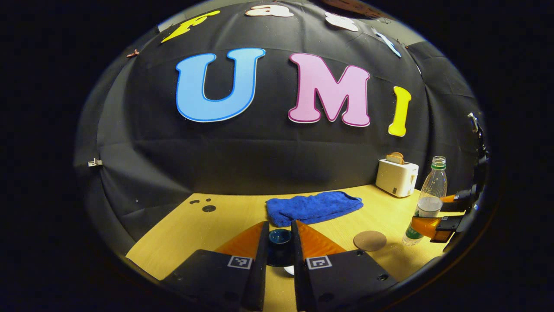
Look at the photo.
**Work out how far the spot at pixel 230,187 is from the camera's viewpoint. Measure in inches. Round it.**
20 in.

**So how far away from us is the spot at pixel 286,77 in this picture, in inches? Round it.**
15 in.

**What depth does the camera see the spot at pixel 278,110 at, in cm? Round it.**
40 cm.

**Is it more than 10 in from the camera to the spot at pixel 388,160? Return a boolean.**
True

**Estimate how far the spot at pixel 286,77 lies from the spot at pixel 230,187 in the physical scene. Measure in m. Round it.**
0.49 m.

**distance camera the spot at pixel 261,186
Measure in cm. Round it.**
52 cm.

